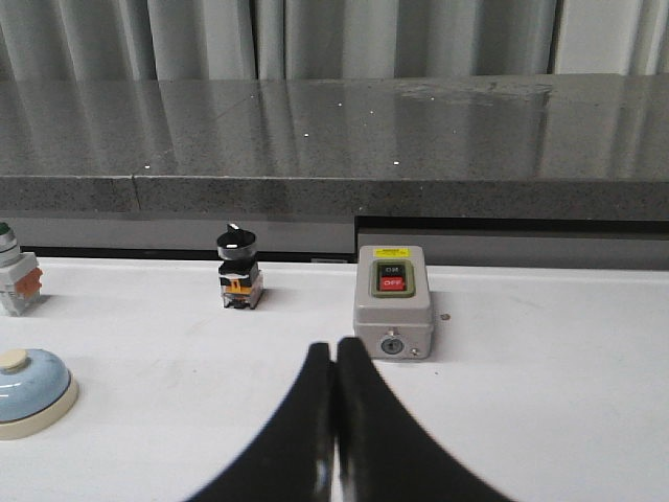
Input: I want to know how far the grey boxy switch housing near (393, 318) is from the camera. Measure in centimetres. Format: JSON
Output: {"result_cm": 37.8}
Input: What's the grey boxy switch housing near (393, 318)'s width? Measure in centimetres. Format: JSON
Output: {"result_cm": 5.6}
